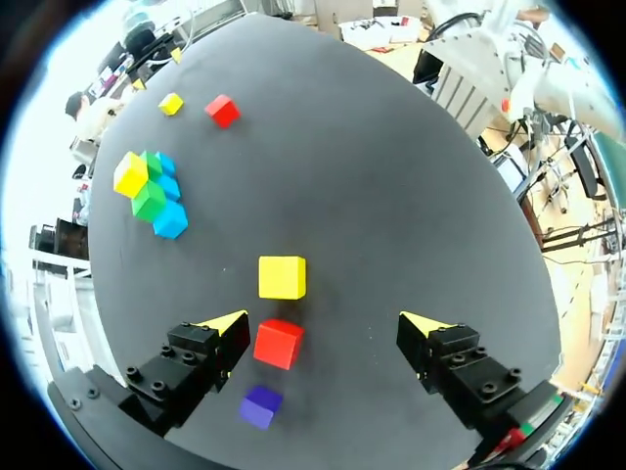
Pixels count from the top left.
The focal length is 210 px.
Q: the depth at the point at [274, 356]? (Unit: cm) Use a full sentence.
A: The point at [274, 356] appears at a camera distance of 13.7 cm.
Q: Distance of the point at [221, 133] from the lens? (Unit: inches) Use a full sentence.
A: The distance between the lens and the point at [221, 133] is 8.5 in.
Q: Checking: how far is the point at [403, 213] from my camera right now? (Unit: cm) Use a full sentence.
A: The depth of the point at [403, 213] is 17.2 cm.
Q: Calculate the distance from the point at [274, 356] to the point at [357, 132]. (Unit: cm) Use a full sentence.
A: Taking depth into account, the point at [274, 356] and the point at [357, 132] are 22.1 cm apart.
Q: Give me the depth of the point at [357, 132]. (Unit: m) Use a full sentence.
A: Seen from the camera, the point at [357, 132] lies at a depth of 0.192 m.
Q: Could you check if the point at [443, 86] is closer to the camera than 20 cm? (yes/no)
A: no
